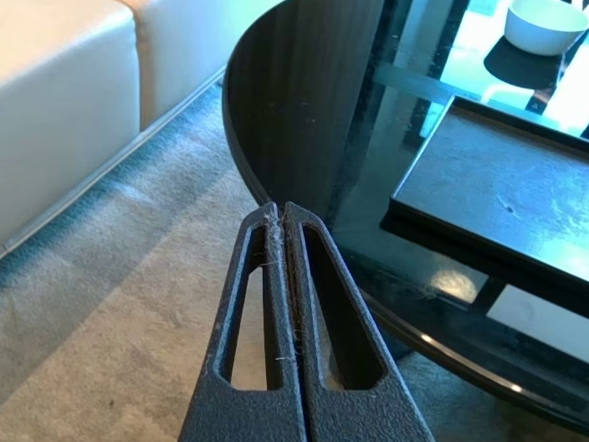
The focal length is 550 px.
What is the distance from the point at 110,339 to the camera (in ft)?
3.05

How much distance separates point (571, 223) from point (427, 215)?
157 mm

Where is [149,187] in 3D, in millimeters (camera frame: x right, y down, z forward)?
(-335, -76, 1237)

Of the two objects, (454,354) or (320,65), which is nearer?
(454,354)

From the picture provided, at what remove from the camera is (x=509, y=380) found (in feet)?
1.46

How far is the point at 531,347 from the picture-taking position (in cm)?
47.5

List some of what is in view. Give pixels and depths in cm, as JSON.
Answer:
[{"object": "carpet", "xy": [49, 378], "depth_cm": 85.4}]

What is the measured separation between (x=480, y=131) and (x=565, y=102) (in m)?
0.18

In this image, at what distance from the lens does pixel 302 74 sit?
0.76 m

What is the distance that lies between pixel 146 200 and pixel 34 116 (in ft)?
1.42

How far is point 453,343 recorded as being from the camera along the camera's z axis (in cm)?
46.3

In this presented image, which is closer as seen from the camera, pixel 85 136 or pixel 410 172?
pixel 410 172

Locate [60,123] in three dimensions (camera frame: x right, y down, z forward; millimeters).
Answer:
(-379, -158, 860)

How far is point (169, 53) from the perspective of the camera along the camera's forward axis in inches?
43.03

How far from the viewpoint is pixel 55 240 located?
1.08m

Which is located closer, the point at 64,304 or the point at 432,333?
the point at 432,333

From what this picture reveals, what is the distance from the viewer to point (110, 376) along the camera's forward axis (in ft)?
2.88

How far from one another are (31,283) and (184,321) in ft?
1.01
